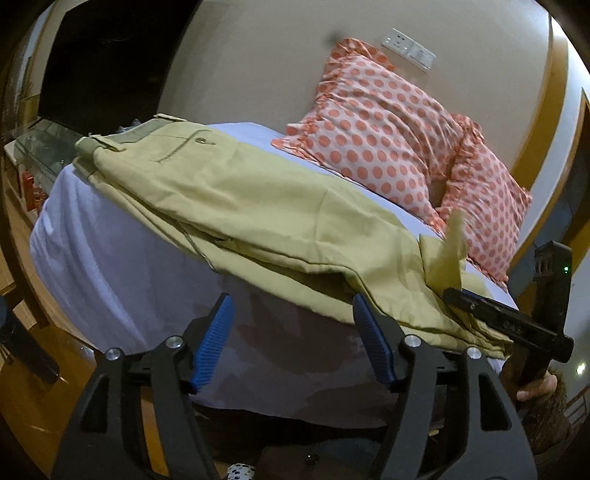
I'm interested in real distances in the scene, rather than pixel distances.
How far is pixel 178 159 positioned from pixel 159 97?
0.559 metres

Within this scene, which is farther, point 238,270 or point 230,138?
point 230,138

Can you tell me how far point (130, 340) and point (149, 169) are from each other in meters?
0.174

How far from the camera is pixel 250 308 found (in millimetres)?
152

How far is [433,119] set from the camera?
19.24 inches

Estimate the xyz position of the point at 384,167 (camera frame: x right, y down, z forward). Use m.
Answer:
(0.214, -0.175, 0.489)

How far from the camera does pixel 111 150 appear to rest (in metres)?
0.143

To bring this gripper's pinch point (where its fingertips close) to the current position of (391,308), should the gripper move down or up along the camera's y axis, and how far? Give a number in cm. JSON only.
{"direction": "down", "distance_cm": 2.3}

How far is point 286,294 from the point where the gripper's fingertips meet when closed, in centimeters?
1.1

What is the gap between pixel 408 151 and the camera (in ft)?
1.669

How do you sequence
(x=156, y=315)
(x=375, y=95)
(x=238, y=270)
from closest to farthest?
(x=238, y=270), (x=156, y=315), (x=375, y=95)

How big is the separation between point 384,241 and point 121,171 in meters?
0.276

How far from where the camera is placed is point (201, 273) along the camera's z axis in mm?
143

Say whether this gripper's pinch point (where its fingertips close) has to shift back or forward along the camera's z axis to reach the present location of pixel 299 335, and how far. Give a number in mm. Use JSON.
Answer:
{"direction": "forward", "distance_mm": 30}

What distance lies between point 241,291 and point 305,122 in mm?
503

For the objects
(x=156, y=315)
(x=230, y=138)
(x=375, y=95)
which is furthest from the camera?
(x=375, y=95)

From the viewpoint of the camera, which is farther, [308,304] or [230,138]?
[230,138]

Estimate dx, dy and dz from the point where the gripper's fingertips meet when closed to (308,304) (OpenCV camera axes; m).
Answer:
(0.009, 0.006, 0.013)

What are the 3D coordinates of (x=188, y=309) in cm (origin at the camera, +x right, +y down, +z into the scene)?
(-8.4, 5.4, 16.0)

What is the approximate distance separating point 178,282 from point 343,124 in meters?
0.485

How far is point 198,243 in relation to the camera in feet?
0.444

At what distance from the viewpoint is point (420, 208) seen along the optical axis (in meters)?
0.526

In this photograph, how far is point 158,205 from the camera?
0.132 metres

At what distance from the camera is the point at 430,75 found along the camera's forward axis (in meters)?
0.477

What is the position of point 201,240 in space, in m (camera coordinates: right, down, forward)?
(-0.059, -0.001, 0.137)

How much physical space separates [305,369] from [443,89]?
83.1 cm

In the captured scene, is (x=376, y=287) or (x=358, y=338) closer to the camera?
(x=358, y=338)
